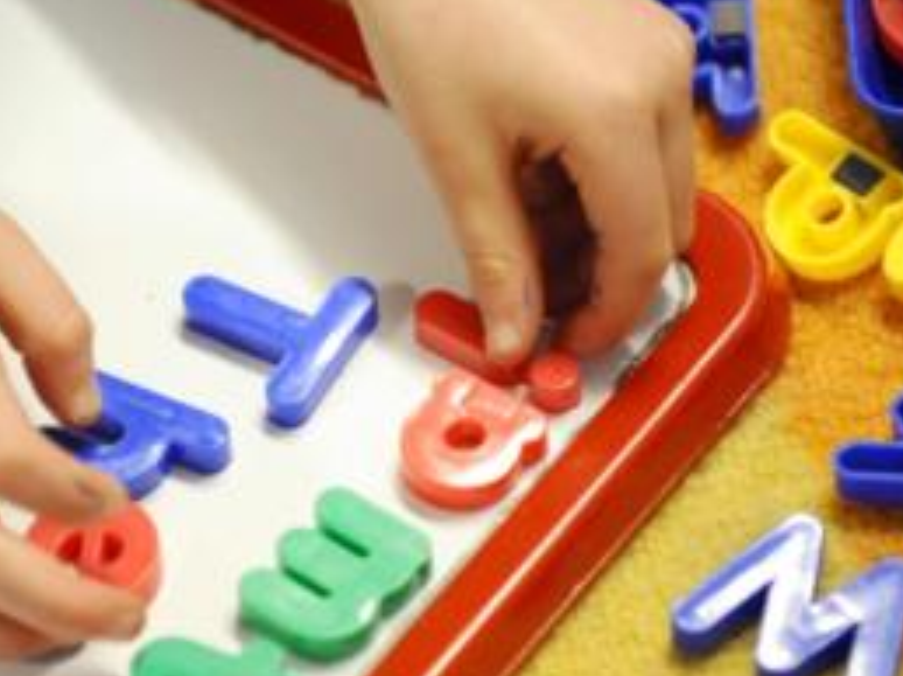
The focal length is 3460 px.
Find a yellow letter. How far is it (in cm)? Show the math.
Location: (831, 201)
Endpoints: (792, 110), (862, 271)
Size in pixels = √((862 − 792)² + (271 − 110)²) = 176 px
True size ≈ 3.3 cm
Depth = focal length × true size ÷ size in pixels = 3460 × 3.3 ÷ 176 = 64.9 cm
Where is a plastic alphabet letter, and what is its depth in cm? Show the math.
Location: (806, 618)
Endpoints: (698, 586), (901, 653)
Size in pixels = √((901 − 698)² + (653 − 586)²) = 214 px
True size ≈ 3.6 cm
Depth = focal length × true size ÷ size in pixels = 3460 × 3.6 ÷ 214 = 58.2 cm
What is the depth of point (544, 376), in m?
0.615
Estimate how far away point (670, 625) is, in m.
0.596
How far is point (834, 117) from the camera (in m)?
0.668
